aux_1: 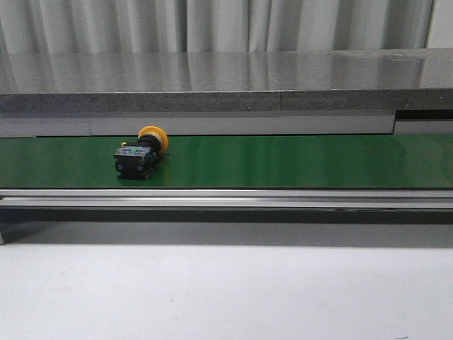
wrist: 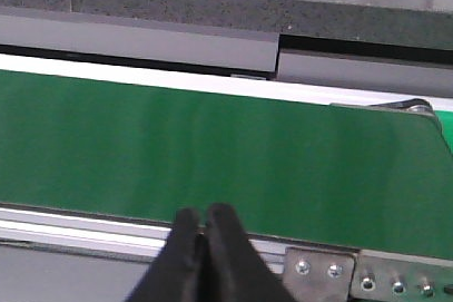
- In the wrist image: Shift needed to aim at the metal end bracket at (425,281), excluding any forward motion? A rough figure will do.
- 10 centimeters right, then 10 centimeters down
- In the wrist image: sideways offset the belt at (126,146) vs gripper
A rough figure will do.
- 5 centimeters left
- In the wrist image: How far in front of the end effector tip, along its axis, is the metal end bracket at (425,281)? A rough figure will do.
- About 12 centimeters
